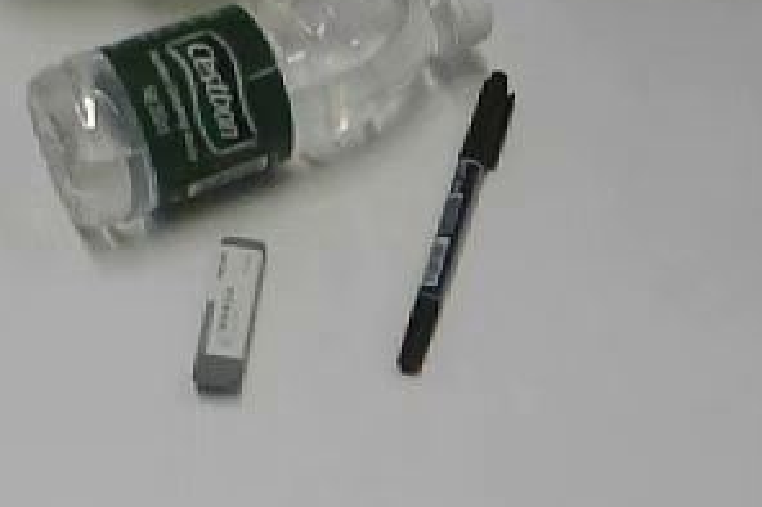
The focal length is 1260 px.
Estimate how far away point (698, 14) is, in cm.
53.1
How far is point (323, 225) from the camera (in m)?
0.462
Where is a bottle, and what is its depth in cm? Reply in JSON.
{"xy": [150, 122], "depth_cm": 42.0}
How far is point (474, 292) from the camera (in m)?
0.447
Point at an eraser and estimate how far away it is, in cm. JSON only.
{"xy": [243, 258], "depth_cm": 43.9}
